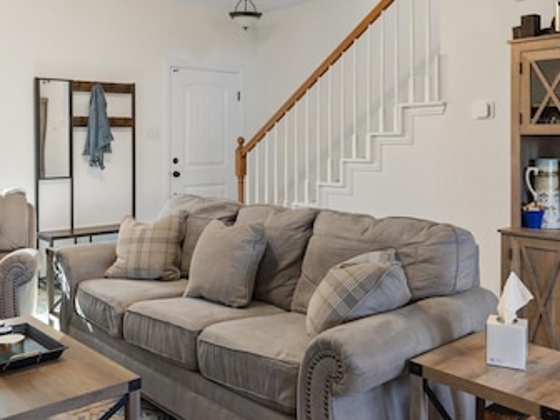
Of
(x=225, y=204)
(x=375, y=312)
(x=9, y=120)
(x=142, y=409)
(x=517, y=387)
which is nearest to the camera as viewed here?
(x=517, y=387)

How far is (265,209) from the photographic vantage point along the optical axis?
3.35 m

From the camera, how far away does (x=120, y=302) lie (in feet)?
10.2

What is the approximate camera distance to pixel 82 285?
3.44m

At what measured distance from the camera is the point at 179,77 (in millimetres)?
6329

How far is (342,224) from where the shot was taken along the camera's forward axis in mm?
2925

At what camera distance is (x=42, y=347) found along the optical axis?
95.0 inches

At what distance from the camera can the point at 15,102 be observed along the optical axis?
5187mm

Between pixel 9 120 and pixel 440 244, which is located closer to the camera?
pixel 440 244

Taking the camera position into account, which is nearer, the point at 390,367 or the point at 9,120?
the point at 390,367

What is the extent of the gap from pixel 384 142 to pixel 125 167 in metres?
2.79

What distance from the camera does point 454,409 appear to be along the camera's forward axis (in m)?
2.55

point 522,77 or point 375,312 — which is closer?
point 375,312

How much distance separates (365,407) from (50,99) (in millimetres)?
4287

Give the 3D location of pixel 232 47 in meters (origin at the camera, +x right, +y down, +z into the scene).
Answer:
(-0.54, -1.84, 6.77)

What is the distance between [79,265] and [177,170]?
2.97 m

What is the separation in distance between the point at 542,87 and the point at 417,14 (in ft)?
8.04

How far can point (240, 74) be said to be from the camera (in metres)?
6.88

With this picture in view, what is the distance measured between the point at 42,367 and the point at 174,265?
4.54 ft

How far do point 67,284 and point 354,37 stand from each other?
2702 millimetres

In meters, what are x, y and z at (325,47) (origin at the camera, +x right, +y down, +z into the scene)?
(0.47, -1.69, 6.25)

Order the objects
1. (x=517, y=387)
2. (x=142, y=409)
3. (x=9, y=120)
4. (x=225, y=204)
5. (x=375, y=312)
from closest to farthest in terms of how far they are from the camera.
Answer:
1. (x=517, y=387)
2. (x=375, y=312)
3. (x=142, y=409)
4. (x=225, y=204)
5. (x=9, y=120)

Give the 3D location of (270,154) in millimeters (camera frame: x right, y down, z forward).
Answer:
(-91, -530, 5737)
